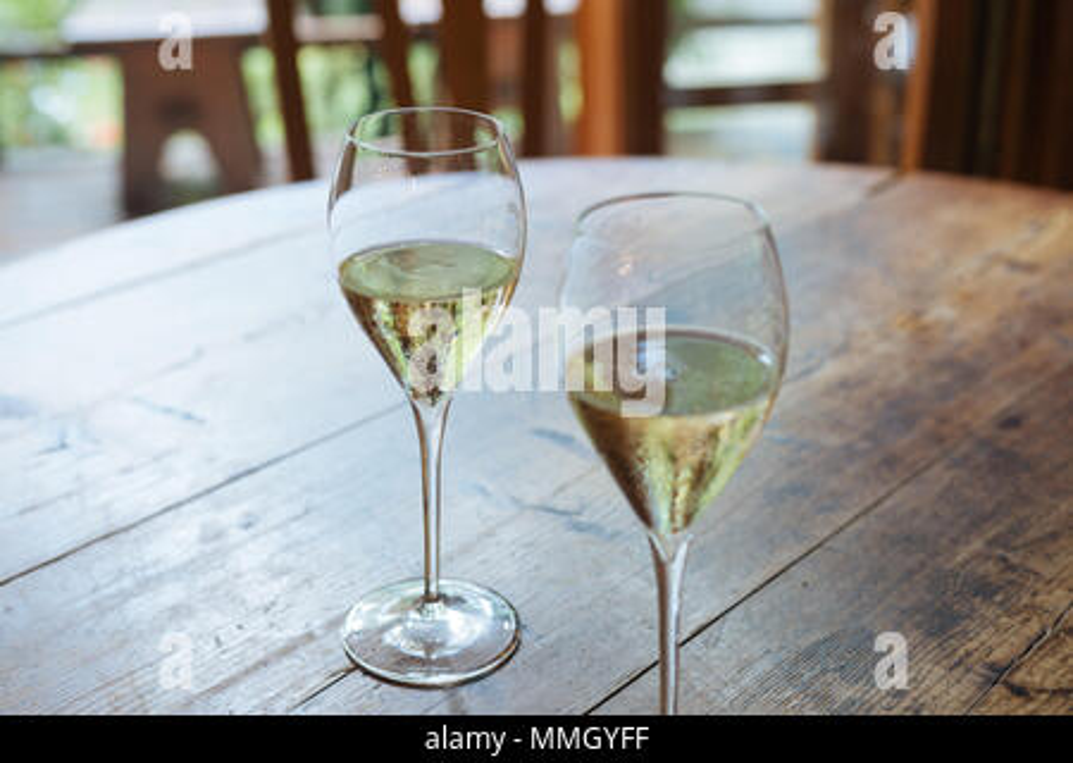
[request] how far is it the glass foot near (430, 633) to the surface at (854, 313)
[reply] 15.7 inches
[request] Need to know the nearer one: the glass stem near (432, 487) or the glass rim near (675, 196).
[reply] the glass rim
[request] Determine the distance from the glass stem near (432, 487) to the wine glass near (425, 337).
[reply] 3.1 inches
[request] Give me the depth of the wine glass near (425, 337).
[reply] 29.2 inches
